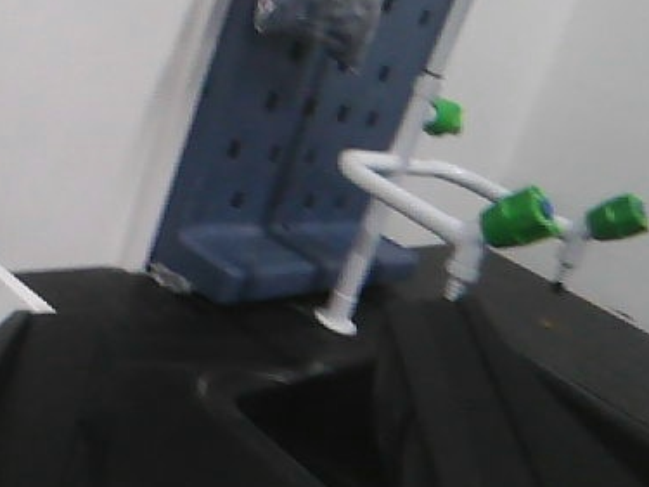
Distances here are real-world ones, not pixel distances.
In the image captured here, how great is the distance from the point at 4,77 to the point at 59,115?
0.234 ft

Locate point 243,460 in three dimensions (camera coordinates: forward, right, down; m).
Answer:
(0.632, -0.059, 0.153)

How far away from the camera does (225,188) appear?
88.9cm

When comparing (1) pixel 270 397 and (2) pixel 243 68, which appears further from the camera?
(2) pixel 243 68

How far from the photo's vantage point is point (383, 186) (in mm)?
752

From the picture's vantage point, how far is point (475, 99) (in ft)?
4.385

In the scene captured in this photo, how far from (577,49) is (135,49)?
2.972 ft

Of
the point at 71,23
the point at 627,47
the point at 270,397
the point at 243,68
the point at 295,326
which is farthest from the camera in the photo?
the point at 627,47

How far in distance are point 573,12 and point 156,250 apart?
35.72 inches

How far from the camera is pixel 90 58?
706 millimetres

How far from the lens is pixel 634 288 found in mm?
1422

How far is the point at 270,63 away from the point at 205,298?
24.6cm

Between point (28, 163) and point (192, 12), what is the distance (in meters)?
0.208

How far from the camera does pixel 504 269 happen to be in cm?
146.2

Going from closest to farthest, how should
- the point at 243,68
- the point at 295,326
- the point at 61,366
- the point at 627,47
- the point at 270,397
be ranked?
the point at 61,366 → the point at 270,397 → the point at 243,68 → the point at 295,326 → the point at 627,47

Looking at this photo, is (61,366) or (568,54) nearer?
(61,366)

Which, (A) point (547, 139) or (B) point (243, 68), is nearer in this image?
(B) point (243, 68)

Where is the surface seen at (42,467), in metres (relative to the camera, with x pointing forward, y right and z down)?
(0.087, -0.028, 0.022)

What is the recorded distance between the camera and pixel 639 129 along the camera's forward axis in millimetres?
1382

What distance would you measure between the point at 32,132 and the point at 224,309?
0.267 metres

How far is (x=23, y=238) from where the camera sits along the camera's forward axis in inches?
29.27

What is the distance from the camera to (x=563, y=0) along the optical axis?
141.2 centimetres

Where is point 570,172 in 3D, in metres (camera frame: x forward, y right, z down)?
(1.458, 0.406, -0.121)
